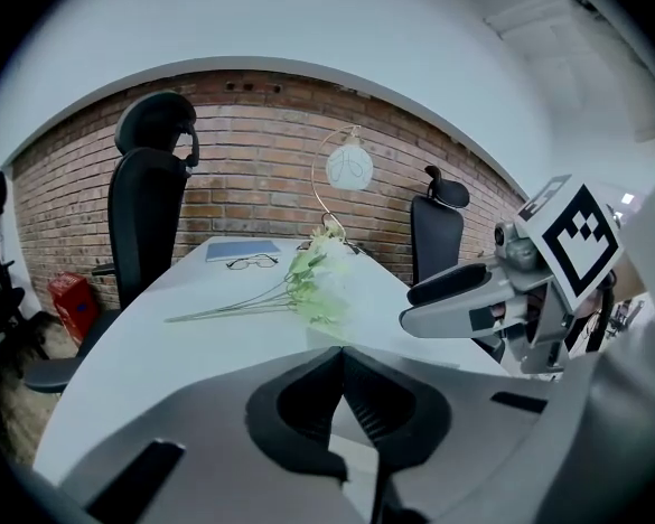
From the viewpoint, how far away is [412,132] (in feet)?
2.23

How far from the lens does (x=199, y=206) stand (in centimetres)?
60.7

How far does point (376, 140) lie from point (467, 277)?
2.554ft

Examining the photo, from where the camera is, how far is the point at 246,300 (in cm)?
28.7

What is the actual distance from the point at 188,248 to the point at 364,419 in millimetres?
872

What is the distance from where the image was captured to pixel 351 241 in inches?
32.49

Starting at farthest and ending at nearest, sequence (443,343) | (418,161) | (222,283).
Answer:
(418,161), (222,283), (443,343)

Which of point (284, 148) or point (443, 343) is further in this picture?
point (284, 148)

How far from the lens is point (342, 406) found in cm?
13.8

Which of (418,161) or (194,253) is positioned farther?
(418,161)

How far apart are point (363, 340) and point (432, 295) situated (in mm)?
118

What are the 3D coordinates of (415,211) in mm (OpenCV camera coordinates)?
(349, -206, 606)

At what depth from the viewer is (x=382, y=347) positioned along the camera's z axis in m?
0.22

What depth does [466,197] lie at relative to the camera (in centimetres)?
70.4

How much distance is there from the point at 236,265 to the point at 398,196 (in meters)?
0.79

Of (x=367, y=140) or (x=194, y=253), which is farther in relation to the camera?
(x=367, y=140)

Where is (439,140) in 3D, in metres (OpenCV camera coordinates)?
(0.617, -0.698, 0.719)

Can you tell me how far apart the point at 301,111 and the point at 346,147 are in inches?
15.12

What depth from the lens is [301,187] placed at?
2.247 feet

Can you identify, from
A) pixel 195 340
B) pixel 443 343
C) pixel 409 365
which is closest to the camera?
pixel 409 365

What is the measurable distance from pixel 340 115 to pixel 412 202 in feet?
1.59

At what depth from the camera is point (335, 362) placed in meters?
0.09

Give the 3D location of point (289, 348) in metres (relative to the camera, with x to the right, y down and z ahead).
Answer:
(-0.051, 0.113, 0.205)
